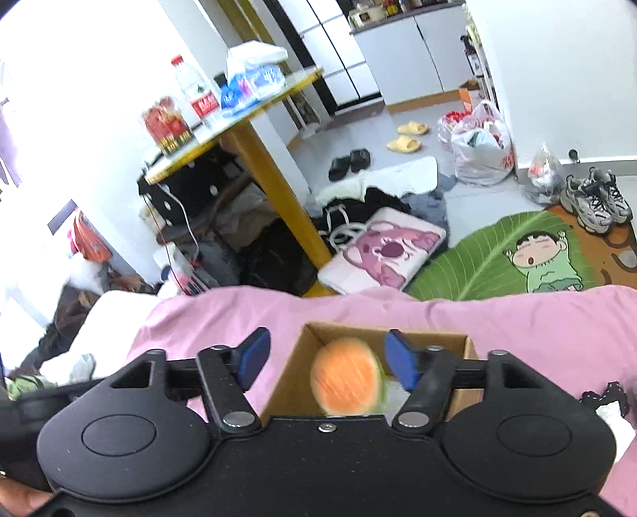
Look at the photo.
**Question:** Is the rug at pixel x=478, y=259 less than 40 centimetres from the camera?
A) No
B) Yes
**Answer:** A)

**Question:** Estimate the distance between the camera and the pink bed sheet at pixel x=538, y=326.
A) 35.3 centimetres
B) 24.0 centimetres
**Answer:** B)

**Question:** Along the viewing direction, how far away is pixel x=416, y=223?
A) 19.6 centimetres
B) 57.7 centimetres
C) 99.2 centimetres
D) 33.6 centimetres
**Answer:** C)

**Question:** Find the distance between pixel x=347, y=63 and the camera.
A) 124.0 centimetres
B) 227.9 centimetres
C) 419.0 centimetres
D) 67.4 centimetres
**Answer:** B)

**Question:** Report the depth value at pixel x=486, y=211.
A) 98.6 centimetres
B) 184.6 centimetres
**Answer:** A)

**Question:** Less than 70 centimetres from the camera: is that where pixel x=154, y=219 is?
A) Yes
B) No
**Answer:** B)

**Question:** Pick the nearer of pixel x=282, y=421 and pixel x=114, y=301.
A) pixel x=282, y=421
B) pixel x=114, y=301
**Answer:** A)

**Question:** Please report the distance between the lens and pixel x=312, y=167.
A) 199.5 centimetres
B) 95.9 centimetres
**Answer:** A)

